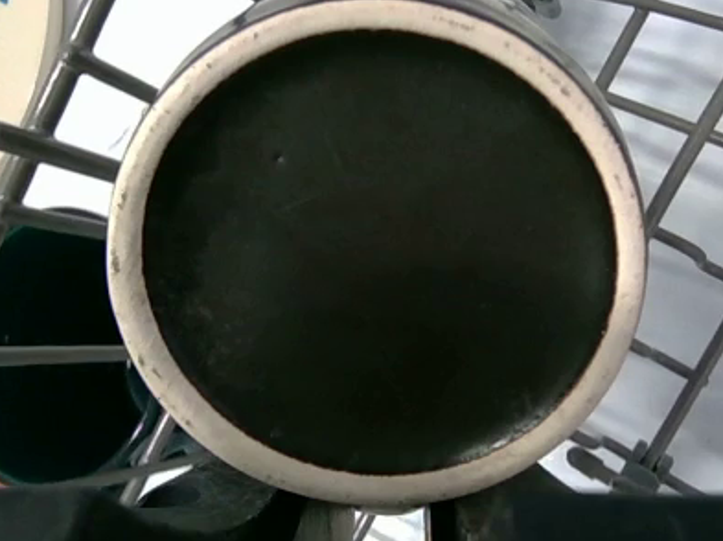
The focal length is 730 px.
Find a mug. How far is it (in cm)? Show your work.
Location: (376, 219)
Opposite edges: (182, 424), (577, 65)
Apparent size = sqrt((577 - 182)**2 + (424 - 65)**2) = 534 px
True size ~ 5.3 cm
Depth = focal length * true size / apparent size = 730 * 5.3 / 534 = 7.2 cm
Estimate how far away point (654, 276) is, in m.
0.244
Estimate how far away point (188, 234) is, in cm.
7.0
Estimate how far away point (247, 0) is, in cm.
31.3
